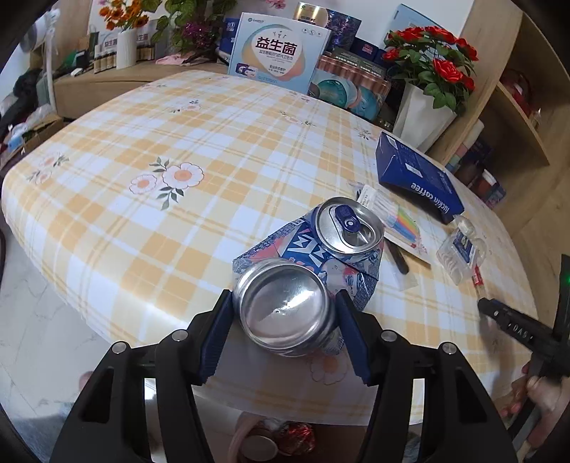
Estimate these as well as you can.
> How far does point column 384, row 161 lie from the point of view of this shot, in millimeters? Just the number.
270
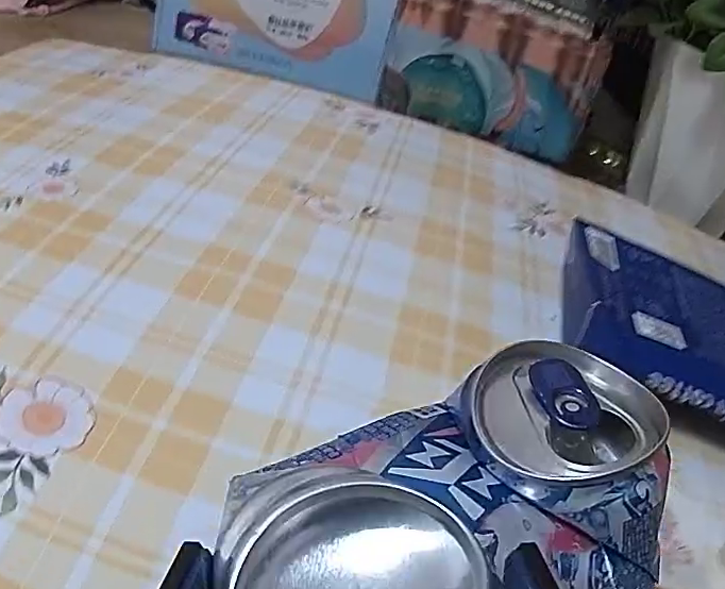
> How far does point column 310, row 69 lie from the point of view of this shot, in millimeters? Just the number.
683
